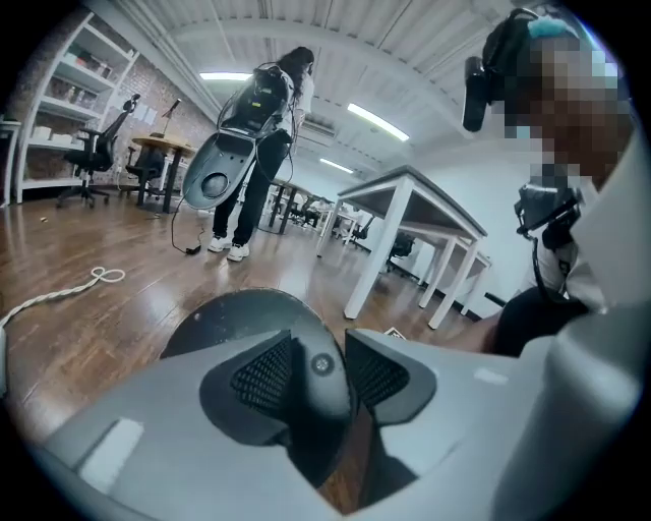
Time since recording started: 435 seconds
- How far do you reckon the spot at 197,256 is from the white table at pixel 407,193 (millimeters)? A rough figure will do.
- 1093 mm
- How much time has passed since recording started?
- 435 seconds
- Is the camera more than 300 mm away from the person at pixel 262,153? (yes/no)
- Yes
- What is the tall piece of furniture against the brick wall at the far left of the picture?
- A white shelving unit
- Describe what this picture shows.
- A fisheye view of a bright room with a wooden floor, where one person stands holding a large grey device and another wearing head-mounted gear is close by on the right, with tables, chairs and shelves around them.
